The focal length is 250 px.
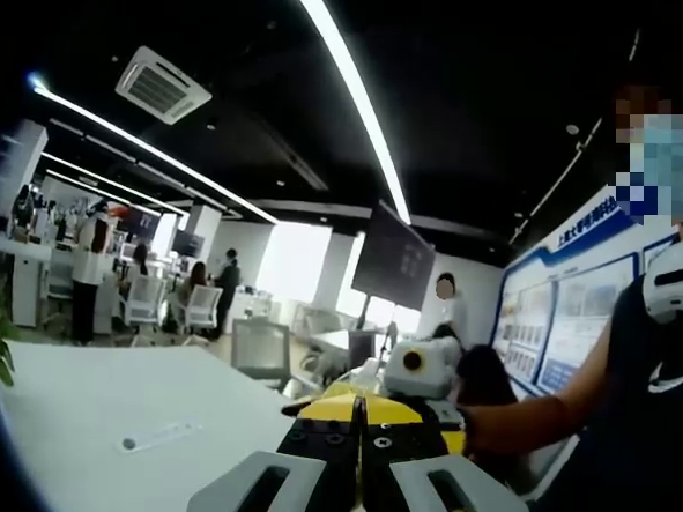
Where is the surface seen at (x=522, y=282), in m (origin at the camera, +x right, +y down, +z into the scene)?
(2.580, 0.316, 2.783)

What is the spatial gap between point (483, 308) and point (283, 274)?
427.3 cm

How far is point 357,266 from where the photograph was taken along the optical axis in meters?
0.842

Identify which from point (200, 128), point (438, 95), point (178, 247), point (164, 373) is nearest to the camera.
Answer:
point (164, 373)

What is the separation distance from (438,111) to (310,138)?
156.2 centimetres

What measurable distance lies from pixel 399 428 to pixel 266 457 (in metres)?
0.045

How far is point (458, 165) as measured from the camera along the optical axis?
7.912ft

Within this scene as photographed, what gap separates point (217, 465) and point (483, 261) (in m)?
4.913

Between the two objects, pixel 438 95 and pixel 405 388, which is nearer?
pixel 405 388

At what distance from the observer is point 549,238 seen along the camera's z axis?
213.0 centimetres

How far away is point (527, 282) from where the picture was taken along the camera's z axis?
2.605m

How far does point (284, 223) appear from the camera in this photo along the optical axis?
5863mm

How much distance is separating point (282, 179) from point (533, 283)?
4117 millimetres

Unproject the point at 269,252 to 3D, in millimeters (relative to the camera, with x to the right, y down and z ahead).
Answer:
(-1726, -103, 5734)

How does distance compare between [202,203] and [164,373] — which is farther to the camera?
[202,203]

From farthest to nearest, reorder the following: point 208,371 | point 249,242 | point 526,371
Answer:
point 249,242 → point 526,371 → point 208,371

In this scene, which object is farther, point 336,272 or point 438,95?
point 336,272

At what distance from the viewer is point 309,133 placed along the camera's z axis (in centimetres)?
263.5

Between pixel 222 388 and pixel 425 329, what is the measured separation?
3999mm

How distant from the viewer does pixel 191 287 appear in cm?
269.4

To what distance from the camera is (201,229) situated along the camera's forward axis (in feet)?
18.137

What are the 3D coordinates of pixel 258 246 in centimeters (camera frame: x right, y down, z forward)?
(-206.7, -25.6, 584.9)

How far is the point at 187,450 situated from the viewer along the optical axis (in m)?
0.367
